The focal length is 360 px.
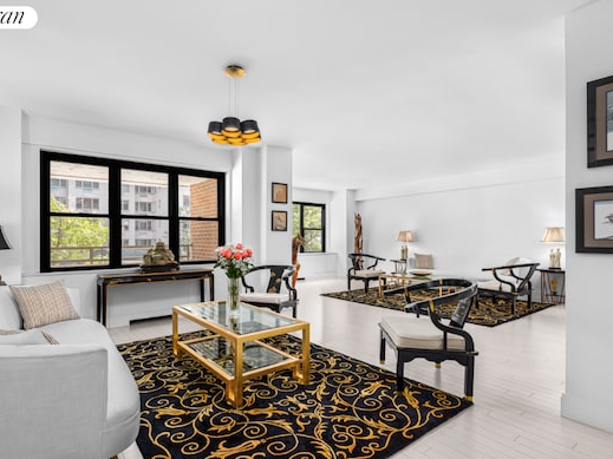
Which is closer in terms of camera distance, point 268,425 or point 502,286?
point 268,425

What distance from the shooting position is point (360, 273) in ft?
24.8

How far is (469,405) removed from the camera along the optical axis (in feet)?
8.35

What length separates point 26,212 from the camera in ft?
13.4

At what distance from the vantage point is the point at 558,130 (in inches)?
196

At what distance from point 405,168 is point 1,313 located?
22.1ft

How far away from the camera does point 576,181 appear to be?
7.84 ft

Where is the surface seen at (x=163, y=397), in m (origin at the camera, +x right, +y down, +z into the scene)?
(-1.06, 1.24, 2.54)

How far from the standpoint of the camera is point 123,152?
4774mm

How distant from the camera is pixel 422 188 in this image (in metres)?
8.87

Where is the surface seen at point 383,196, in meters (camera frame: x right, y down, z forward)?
(2.05, -0.89, 9.73)

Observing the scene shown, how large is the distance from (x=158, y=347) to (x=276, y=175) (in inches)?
124

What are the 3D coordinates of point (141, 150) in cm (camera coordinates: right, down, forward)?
(-234, -112, 492)

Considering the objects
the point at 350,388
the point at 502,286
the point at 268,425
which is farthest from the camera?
the point at 502,286

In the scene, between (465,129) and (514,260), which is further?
(514,260)

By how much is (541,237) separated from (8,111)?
8.55 metres

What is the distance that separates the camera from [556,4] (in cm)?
234

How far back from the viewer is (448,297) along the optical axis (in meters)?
2.67

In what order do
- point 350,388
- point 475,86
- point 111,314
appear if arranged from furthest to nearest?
point 111,314
point 475,86
point 350,388

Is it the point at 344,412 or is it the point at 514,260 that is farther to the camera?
the point at 514,260

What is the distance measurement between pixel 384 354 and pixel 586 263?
171cm

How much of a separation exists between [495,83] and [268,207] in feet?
11.1

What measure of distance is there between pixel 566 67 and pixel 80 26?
10.7ft
